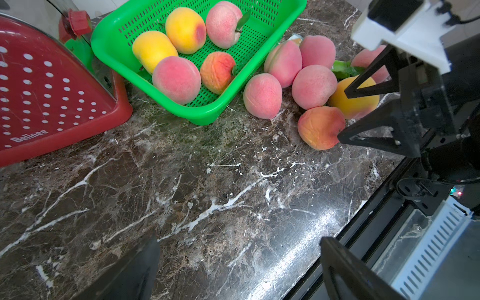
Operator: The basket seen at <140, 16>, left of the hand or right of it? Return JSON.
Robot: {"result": "left"}
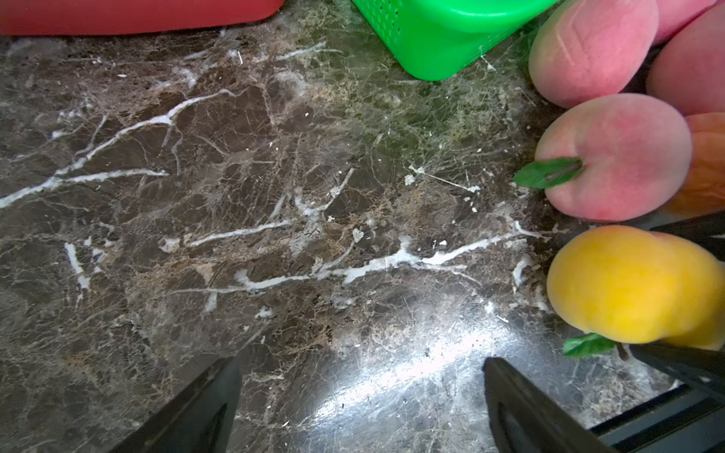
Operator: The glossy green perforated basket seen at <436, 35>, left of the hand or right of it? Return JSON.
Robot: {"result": "right"}
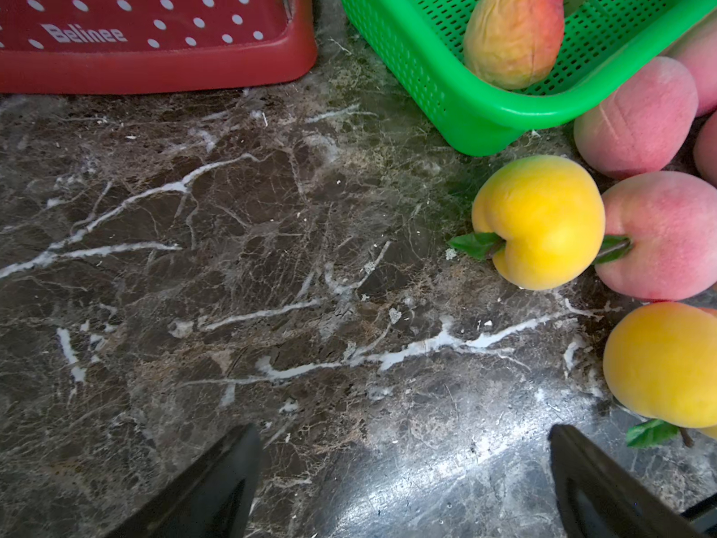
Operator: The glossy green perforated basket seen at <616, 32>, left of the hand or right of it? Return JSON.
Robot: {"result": "right"}
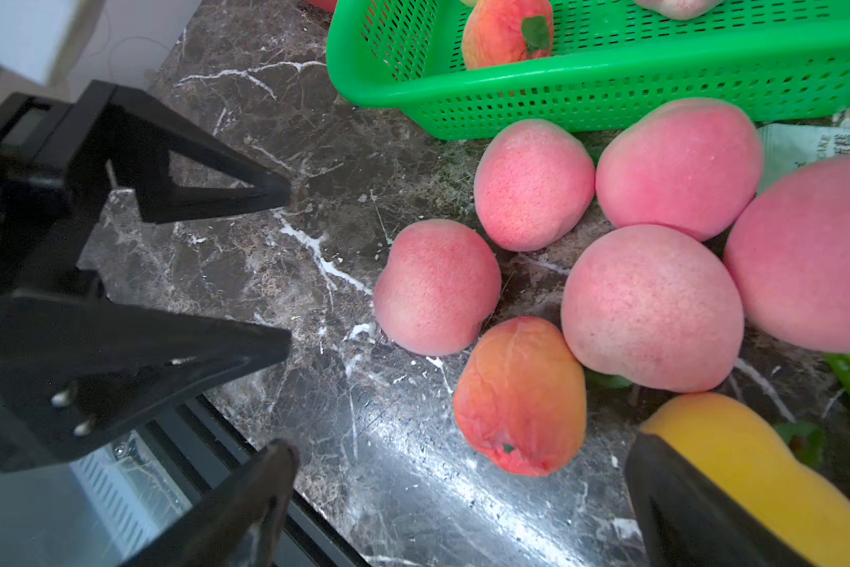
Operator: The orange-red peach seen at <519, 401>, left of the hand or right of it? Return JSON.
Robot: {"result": "right"}
